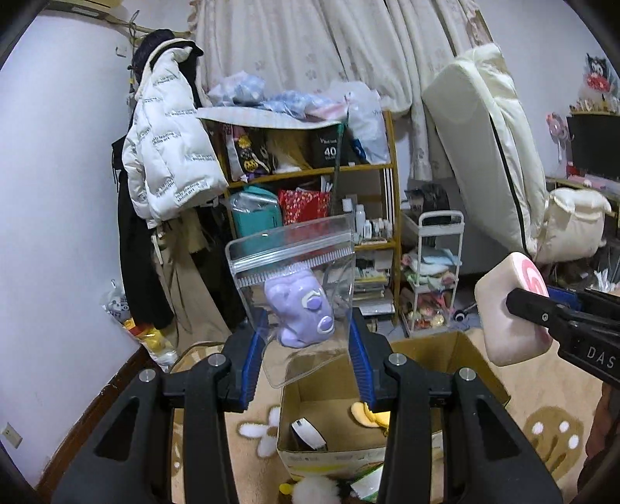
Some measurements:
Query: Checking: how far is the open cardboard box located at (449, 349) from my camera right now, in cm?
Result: around 28.2cm
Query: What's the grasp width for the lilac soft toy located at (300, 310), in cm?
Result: around 2.4cm
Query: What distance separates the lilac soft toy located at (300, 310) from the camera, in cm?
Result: around 9.9cm
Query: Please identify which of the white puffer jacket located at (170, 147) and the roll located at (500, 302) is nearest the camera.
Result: the roll
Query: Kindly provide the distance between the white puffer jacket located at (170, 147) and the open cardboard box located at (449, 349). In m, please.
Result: around 0.822m
